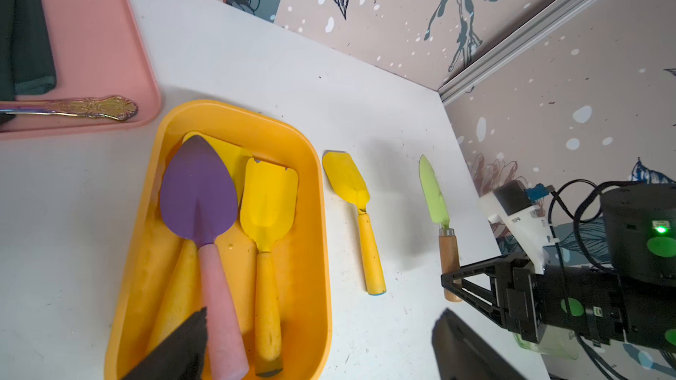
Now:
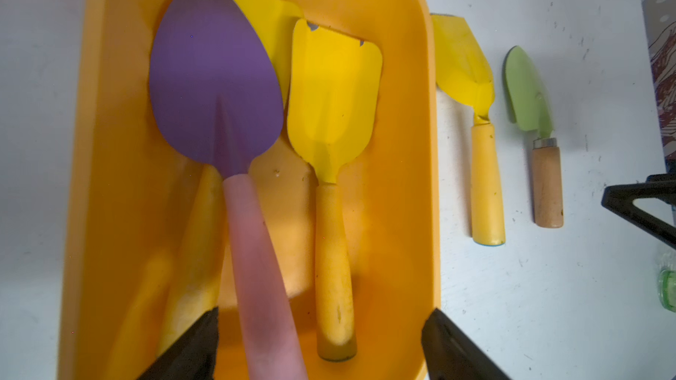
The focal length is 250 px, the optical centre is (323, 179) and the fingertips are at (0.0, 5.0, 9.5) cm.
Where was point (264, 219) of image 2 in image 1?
[224, 270]
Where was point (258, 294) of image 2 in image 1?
[219, 312]
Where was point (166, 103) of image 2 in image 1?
[168, 203]
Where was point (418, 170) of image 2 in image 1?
[316, 239]
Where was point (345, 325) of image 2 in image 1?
[274, 346]
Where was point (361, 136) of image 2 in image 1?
[286, 222]
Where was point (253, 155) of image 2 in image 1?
[218, 233]
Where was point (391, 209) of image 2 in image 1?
[305, 266]
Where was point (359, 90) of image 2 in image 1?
[284, 195]
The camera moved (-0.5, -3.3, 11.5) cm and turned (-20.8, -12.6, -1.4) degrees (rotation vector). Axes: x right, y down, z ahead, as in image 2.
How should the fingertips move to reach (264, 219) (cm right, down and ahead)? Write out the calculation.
Same point in image 1: (224, 270)
Lens distortion: small, but non-square pixels can throw off triangulation
Depth by eye ≈ 14.0 cm
Right of the camera = (x - centre x) * depth / focal length = (264 - 323) * 14.0 / 250 = -3.3 cm
Down from the camera = (y - centre y) * depth / focal length = (219 - 179) * 14.0 / 250 = 2.2 cm
From the fingertips = (right, down, depth) - fingertips = (-3.3, 2.2, 14.0) - (0.0, 5.0, 9.5) = (-3.3, -2.8, 4.5) cm
If I closed now, would that point be between the fingertips? no
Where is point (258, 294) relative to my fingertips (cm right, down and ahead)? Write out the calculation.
Same point in image 1: (219, 312)
Lens distortion: small
Without the rotation = (219, 312) rotated by (20.8, 12.6, 1.4) degrees = (285, 205)
Parallax in y = 205 - 294 = -89 px
Pixels from centre = 205 - 179 = 26 px
Depth = (focal length * move down - pixels from centre * move ahead) / parallax = (250 * (-3.3) - 26 * 11.5) / (-89) = (-825 - 299) / (-89) = -1124 / (-89) = 12.6 cm
Right of the camera ≈ -3.3 cm
Down from the camera ≈ 5.4 cm
From the fingertips = (right, down, depth) - fingertips = (-3.3, 5.4, 12.6) - (0.0, 5.0, 9.5) = (-3.3, 0.4, 3.1) cm
If I closed now, would that point be between the fingertips? no
